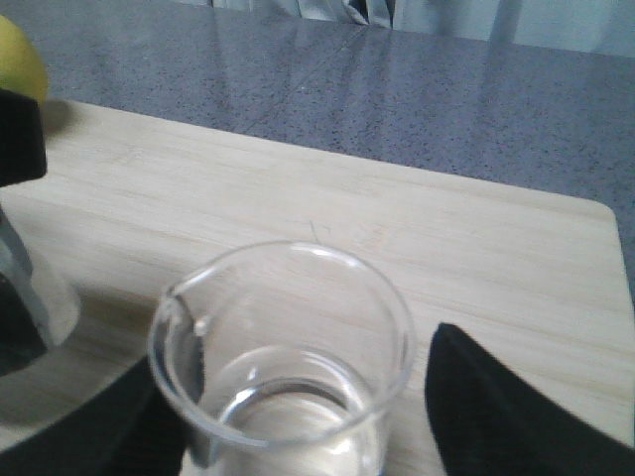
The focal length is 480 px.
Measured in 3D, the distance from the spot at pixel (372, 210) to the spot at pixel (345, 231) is 0.02 meters.
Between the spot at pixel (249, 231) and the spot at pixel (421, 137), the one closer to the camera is the spot at pixel (249, 231).
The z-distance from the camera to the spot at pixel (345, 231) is 0.21 meters.
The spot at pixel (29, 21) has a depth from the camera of 0.54 meters.
